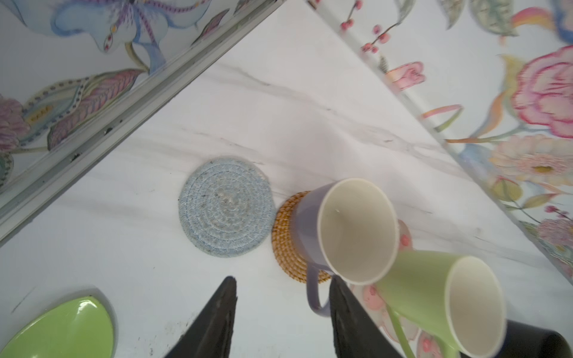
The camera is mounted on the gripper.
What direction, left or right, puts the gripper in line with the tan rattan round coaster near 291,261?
Relative to the end effector, the tan rattan round coaster near 291,261 falls on the right.
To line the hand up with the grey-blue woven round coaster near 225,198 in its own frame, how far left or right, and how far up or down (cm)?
The sideways and vertical offset from the gripper's axis to the grey-blue woven round coaster near 225,198 is 6.6 centimeters to the left and 4.3 centimeters down.
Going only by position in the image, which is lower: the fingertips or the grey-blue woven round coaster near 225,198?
In the image, the fingertips appear lower than the grey-blue woven round coaster near 225,198.
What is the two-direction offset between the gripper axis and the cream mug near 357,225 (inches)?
To center the cream mug near 357,225 on the tool axis, the gripper moves 3.5 inches to the right and 2.7 inches down.
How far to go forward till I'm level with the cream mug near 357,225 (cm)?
Projected onto the approach axis, the distance from the fingertips to the cream mug near 357,225 comes to 12.2 centimeters.
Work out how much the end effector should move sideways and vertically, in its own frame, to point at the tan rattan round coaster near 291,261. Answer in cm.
The sideways and vertical offset from the gripper's axis to the tan rattan round coaster near 291,261 is 1.2 centimeters to the right and 11.1 centimeters down.
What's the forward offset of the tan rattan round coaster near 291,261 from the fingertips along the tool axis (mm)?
The forward distance from the fingertips along the gripper's pointing direction to the tan rattan round coaster near 291,261 is 113 millimeters.
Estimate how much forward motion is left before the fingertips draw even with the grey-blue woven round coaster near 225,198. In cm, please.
Along the gripper's pointing direction, the grey-blue woven round coaster near 225,198 lies ahead of the fingertips by 14.0 centimeters.
